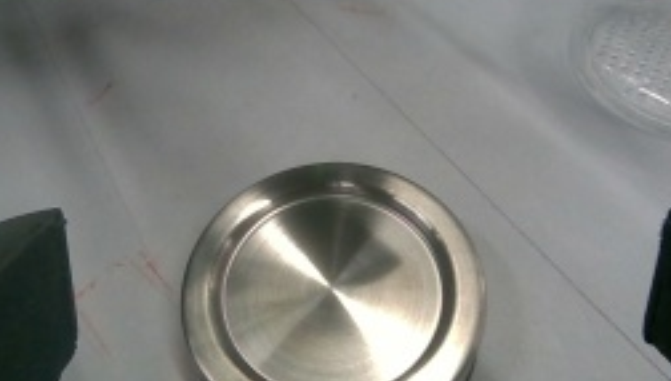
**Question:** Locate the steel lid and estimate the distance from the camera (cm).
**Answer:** column 334, row 305, 13.5cm

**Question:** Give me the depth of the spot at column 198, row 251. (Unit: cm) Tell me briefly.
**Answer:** Roughly 14.3cm from the viewpoint.

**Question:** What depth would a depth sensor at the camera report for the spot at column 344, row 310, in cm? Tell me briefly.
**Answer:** Roughly 13.4cm.

